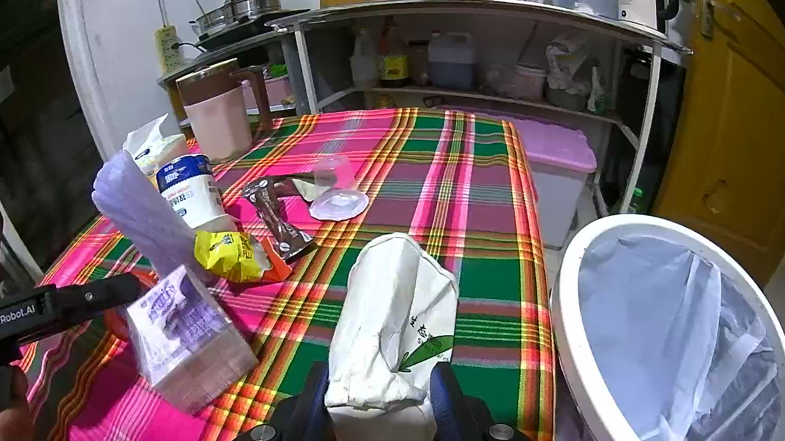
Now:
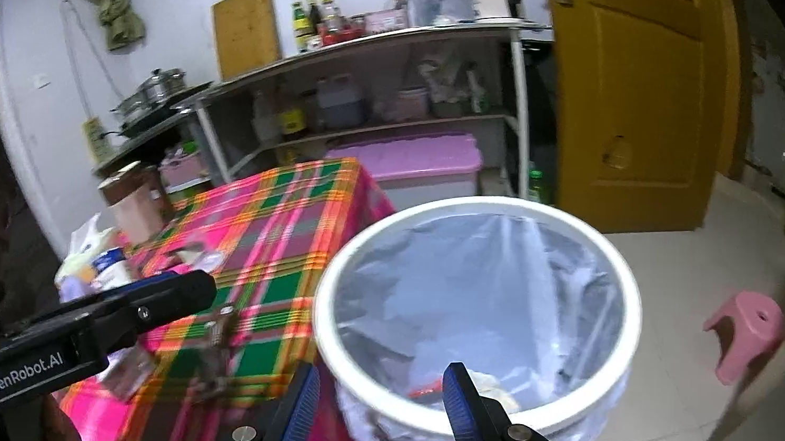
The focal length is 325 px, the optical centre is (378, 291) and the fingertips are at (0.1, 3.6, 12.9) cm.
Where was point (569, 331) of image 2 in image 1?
[715, 391]
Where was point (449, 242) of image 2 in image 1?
[644, 265]
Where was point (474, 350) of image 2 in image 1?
[623, 385]
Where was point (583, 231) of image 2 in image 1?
[760, 298]
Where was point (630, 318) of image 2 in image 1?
out of view
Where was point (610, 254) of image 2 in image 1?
[779, 332]
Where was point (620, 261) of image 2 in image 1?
[784, 342]
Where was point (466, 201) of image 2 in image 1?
[667, 226]
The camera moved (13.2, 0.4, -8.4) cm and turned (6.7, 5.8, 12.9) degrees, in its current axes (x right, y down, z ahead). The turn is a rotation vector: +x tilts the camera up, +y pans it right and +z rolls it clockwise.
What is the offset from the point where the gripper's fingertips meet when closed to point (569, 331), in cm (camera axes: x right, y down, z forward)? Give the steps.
Match in image 1: (715, 391)
Lens distortion: too large to triangulate
Depth by eye ≈ 27.3 cm
Right of the camera ≈ 18.5 cm
Down from the camera ≈ 3.9 cm
Offset = (right, down, depth) - fingertips = (18.5, 3.9, 27.3) - (0.1, 3.6, 12.9) = (18.4, 0.3, 14.4) cm
If I closed now, would that point be between the fingertips? no
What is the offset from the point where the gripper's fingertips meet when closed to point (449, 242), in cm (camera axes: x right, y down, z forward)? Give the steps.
Match in image 1: (644, 265)
Lens distortion: too large to triangulate
Depth by eye ≈ 32.6 cm
Right of the camera ≈ 7.3 cm
Down from the camera ≈ -5.0 cm
Offset = (right, down, depth) - fingertips = (7.3, -5.0, 32.6) - (0.1, 3.6, 12.9) = (7.2, -8.6, 19.7) cm
If I closed now, would that point be between the fingertips? no
